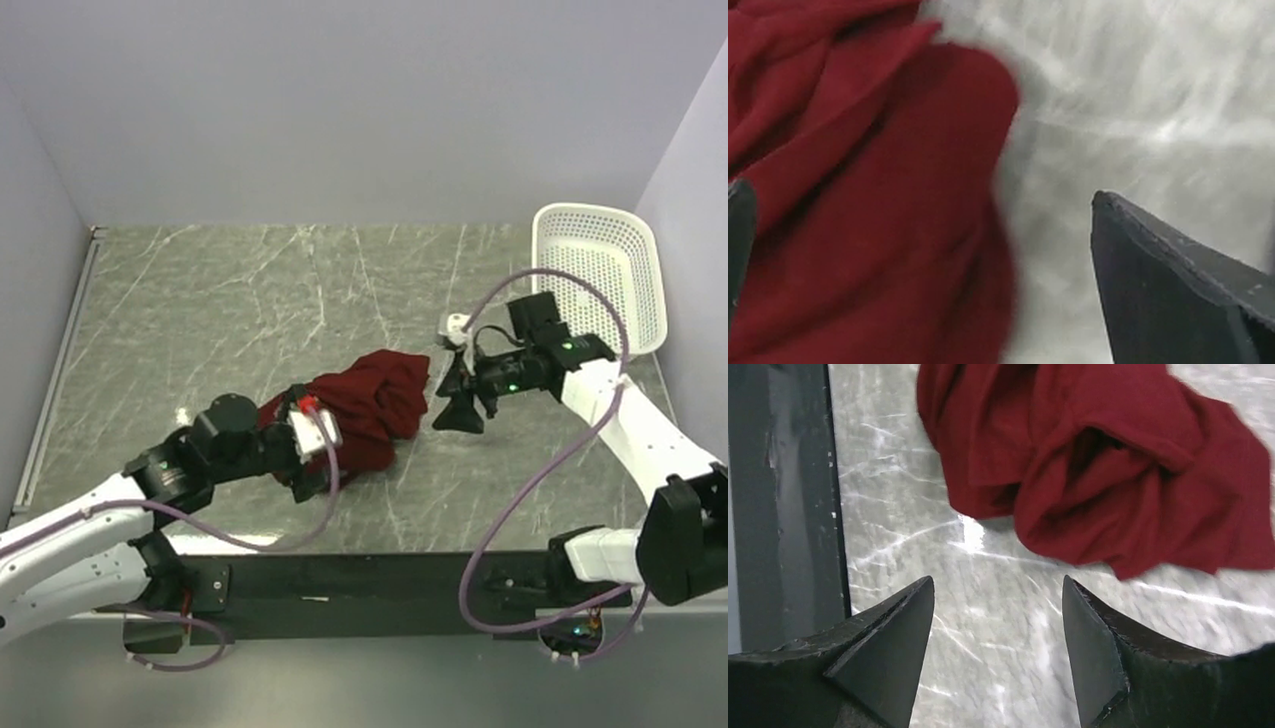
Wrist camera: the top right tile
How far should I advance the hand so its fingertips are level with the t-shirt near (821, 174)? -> around 2.1 inches
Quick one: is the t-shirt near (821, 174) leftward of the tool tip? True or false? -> true
